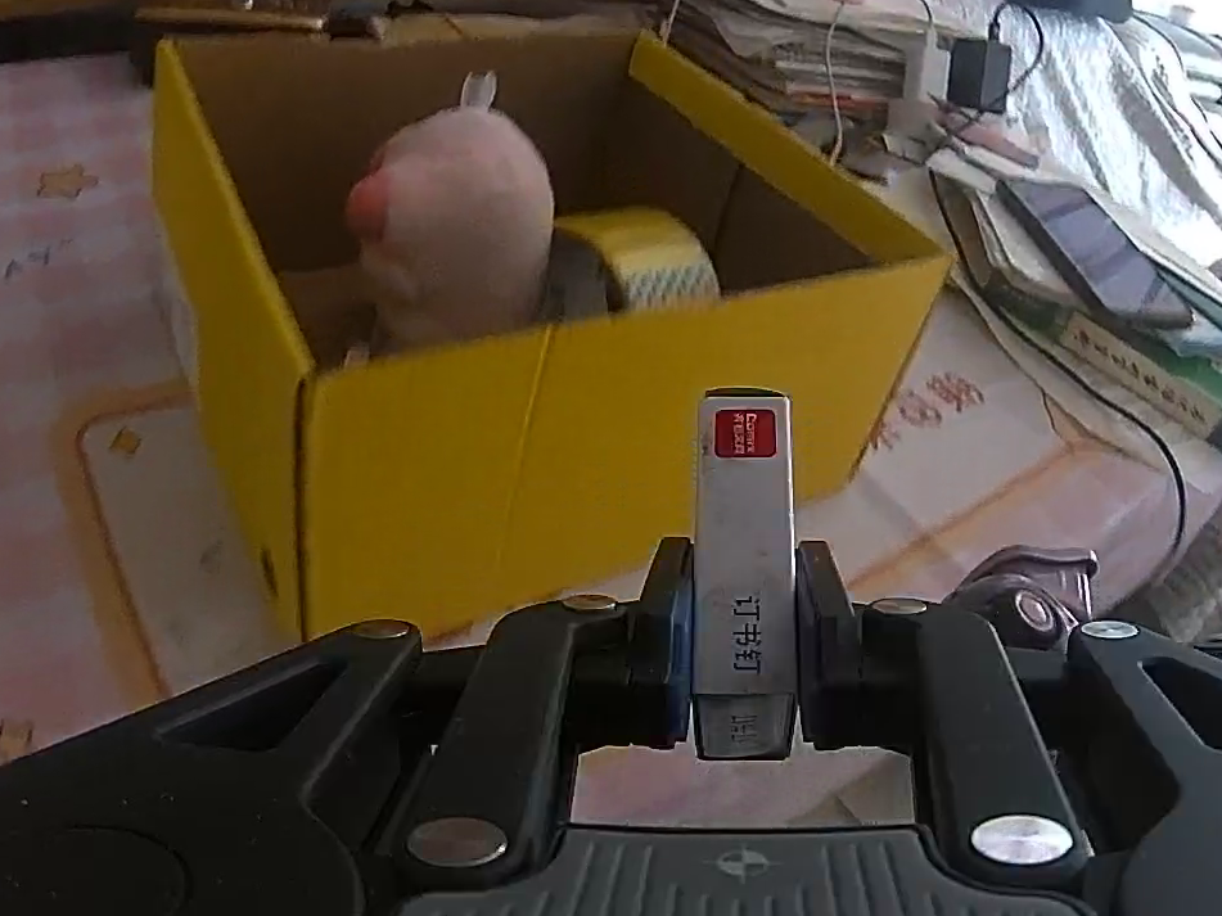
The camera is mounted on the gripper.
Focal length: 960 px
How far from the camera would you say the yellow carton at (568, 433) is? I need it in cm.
26.5 cm.

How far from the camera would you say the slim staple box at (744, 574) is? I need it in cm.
12.1 cm.

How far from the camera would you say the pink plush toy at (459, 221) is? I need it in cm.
32.4 cm.

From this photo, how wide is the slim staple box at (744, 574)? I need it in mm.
14 mm.

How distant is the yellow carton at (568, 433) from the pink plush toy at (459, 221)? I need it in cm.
10.2 cm.

